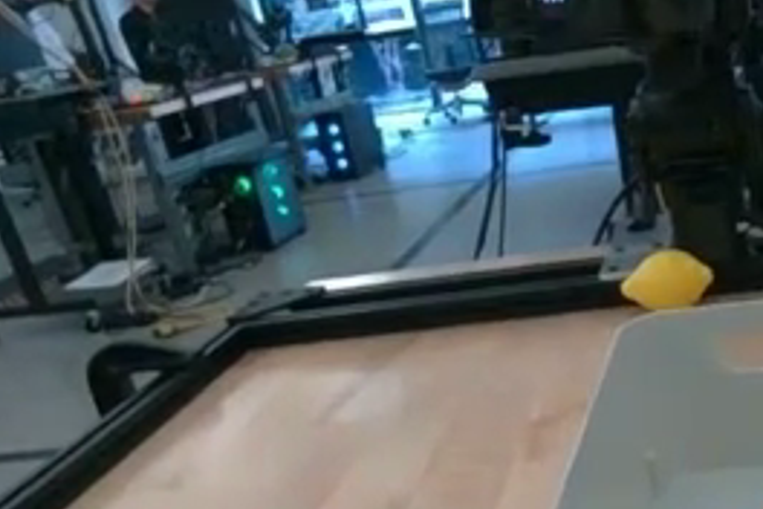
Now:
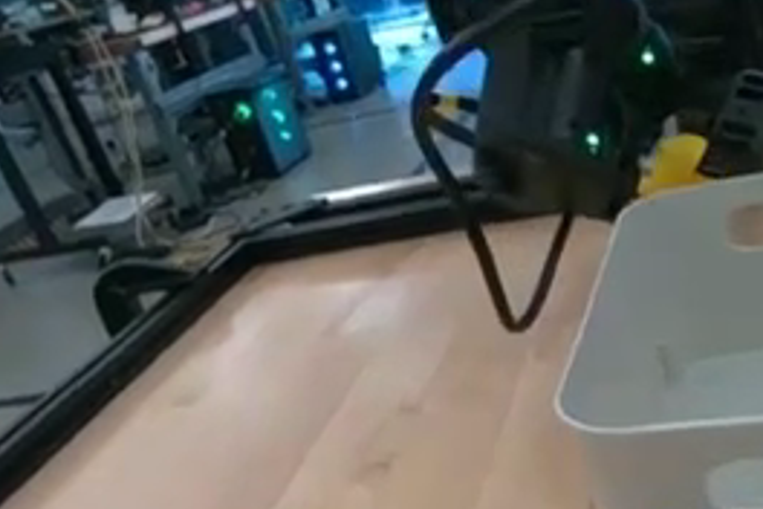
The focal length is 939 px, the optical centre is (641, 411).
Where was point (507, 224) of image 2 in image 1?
[499, 323]
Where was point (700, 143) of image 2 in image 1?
[692, 261]
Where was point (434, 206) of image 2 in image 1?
[429, 302]
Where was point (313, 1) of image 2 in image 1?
[320, 83]
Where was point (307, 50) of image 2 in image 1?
[311, 130]
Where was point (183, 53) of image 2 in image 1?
[190, 126]
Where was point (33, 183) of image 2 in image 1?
[27, 242]
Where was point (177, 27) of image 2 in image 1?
[186, 101]
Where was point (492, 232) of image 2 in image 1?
[484, 331]
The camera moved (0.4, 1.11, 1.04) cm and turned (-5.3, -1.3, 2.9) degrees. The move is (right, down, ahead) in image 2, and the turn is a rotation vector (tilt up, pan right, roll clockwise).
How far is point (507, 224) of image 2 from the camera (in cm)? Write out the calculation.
Match in image 1: (499, 323)
Lens distortion: small
With the camera's turn undone = (499, 323) rotated by (5.3, 1.3, -2.9) degrees = (513, 242)
Shift in y = 242 - 224 = 18 px
Pixels from centre = 242 - 411 = -169 px
Depth = (focal length * move down - pixels from centre * move ahead) / shift = (939 * 1.11 - (-169) * 1.04) / 18 = (1042.29 - (-175.76)) / 18 = 1218.05 / 18 = 67.7 cm
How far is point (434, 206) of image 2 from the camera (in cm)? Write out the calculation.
Match in image 1: (429, 302)
Lens distortion: small
With the camera's turn undone = (429, 302) rotated by (5.3, 1.3, -2.9) degrees = (441, 224)
Shift in y = 224 - 206 = 18 px
Pixels from centre = 224 - 411 = -187 px
Depth = (focal length * move down - pixels from centre * move ahead) / shift = (939 * 1.11 - (-187) * 1.04) / 18 = (1042.29 - (-194.48)) / 18 = 1236.77 / 18 = 68.7 cm
